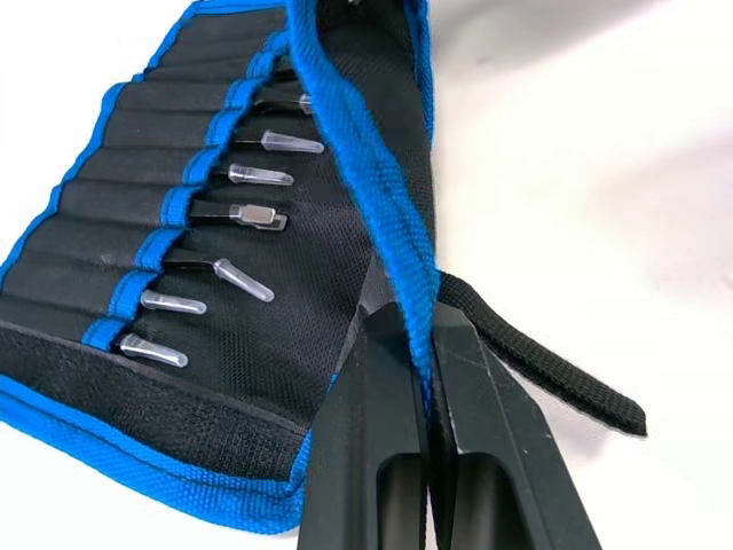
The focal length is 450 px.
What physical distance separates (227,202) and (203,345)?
55 mm

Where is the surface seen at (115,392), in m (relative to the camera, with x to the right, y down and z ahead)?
(-0.078, 0.037, 0.138)

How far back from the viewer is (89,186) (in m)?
0.190

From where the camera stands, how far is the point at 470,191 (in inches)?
5.79

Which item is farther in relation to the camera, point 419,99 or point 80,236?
point 80,236

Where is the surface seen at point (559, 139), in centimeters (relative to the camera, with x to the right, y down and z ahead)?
(6.5, -4.5, 15.0)

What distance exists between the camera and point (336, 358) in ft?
0.396

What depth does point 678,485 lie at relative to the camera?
98mm

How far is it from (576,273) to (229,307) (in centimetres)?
10.5

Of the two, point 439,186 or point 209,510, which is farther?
point 439,186

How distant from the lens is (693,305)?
0.115m

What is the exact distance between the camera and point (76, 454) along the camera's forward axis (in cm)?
12.9

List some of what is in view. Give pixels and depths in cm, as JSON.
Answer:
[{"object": "thin black strap", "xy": [550, 374], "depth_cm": 10.4}, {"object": "tweezers", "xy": [246, 213], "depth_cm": 15.7}]

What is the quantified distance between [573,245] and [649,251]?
0.020 meters

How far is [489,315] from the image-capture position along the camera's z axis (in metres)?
0.108

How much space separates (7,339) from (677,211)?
0.743ft

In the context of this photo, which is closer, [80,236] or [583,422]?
[583,422]

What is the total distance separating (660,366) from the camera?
0.110 metres
